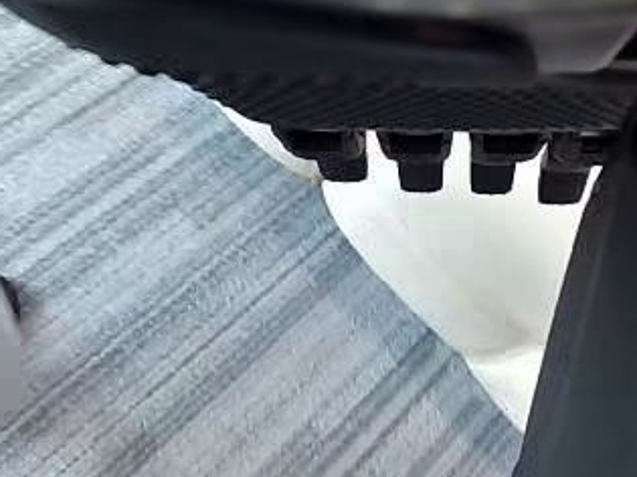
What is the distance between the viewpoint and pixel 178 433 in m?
0.573

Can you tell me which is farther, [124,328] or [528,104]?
[124,328]

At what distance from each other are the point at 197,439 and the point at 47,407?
12.1 centimetres

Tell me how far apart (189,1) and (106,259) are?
56.4 cm

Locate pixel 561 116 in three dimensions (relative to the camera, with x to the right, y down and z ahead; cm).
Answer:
(2.9, -1.5, 6.9)

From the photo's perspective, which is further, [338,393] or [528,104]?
[338,393]

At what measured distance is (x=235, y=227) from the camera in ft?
1.983

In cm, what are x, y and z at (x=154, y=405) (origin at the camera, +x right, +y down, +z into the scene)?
(-13.8, 14.7, 57.5)

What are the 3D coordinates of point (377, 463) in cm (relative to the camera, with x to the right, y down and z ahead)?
(5.6, 21.9, 58.2)

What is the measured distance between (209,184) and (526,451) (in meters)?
0.552

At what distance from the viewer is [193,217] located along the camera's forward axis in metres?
0.603

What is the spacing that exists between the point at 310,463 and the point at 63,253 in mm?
287

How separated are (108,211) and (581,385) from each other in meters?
0.581

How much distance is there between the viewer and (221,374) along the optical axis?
1.912ft

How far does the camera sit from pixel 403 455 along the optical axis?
1.920 ft

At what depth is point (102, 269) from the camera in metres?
0.590

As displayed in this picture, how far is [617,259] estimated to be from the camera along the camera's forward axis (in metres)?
0.055

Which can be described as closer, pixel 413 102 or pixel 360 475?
pixel 413 102

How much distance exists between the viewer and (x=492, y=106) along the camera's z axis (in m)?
0.070

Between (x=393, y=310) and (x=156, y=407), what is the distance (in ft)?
0.742

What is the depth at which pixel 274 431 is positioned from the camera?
1.900 feet
